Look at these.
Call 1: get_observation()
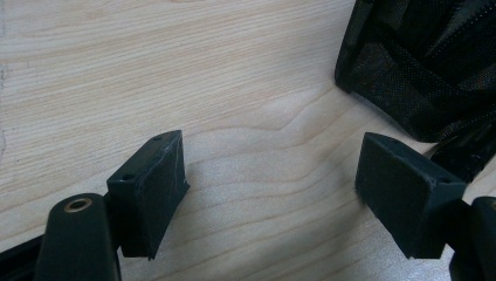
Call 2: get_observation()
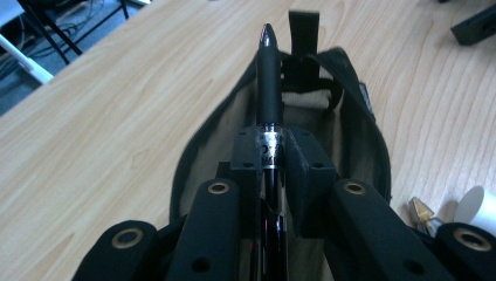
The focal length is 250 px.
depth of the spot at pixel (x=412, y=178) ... 171 mm
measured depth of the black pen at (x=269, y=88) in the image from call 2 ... 132 mm
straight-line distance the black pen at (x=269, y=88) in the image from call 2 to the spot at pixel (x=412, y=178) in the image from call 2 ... 120 mm
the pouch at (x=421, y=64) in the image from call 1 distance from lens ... 89 mm
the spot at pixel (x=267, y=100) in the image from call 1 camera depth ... 124 mm
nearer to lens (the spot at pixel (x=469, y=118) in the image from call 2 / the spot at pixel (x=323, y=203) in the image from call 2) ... The spot at pixel (x=323, y=203) in the image from call 2
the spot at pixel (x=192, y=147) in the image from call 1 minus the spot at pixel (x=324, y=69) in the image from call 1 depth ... -21 mm
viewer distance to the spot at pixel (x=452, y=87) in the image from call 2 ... 203 mm
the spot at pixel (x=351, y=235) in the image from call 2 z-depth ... 60 mm
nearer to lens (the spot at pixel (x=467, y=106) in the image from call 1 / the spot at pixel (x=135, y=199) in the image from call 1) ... The spot at pixel (x=135, y=199) in the image from call 1
